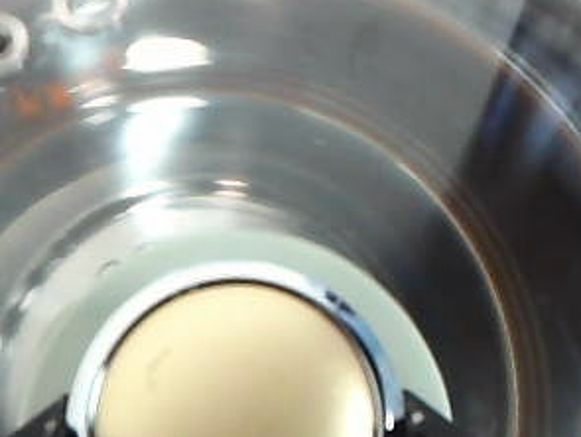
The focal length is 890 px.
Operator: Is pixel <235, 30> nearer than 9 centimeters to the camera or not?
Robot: Nope
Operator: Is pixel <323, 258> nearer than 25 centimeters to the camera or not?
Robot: Yep
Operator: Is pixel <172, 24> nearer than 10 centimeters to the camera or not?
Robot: Nope
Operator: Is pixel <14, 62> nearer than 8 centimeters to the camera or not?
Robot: Nope
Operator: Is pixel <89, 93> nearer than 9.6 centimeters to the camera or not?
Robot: Nope
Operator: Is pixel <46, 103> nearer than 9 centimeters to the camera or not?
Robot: Nope
